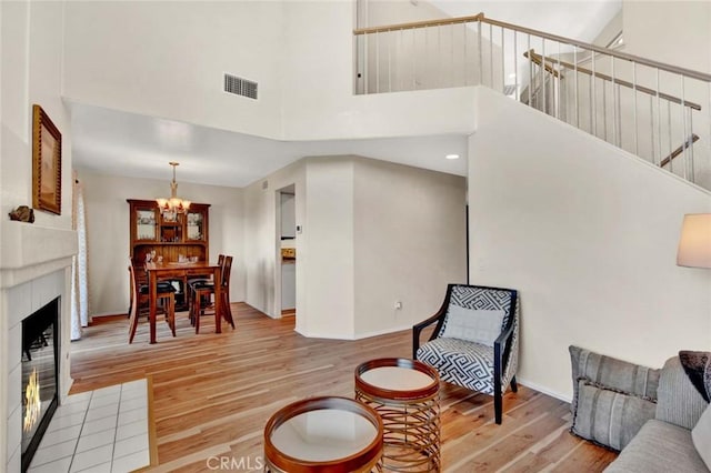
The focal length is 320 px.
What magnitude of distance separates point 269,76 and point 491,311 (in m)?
3.28

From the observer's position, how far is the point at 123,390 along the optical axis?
2.74 metres

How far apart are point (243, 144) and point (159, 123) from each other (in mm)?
892

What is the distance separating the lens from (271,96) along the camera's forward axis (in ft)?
11.7

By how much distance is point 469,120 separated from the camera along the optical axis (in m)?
3.25

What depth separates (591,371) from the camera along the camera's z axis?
6.92 ft

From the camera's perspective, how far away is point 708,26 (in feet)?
9.87

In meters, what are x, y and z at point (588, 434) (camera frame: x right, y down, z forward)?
(1.44, 1.23, 2.01)

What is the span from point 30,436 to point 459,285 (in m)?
3.20

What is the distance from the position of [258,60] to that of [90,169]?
3684mm

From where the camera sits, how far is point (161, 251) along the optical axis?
19.8ft

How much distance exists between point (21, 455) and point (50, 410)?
0.71 meters

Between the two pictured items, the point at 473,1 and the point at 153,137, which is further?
the point at 473,1

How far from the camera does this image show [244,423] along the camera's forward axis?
2.24m

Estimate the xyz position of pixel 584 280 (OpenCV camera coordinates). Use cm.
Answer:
(174, 33, 245)

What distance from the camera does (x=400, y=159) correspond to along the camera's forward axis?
4422mm

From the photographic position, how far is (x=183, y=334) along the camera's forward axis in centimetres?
435

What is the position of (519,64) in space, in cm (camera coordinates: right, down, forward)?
(339, -355, 669)

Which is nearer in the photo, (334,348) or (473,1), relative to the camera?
(334,348)

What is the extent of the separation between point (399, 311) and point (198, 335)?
2739 millimetres

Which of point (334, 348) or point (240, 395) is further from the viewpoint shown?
point (334, 348)

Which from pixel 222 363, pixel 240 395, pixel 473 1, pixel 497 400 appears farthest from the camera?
pixel 473 1

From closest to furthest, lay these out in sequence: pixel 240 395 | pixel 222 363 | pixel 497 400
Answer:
pixel 497 400
pixel 240 395
pixel 222 363
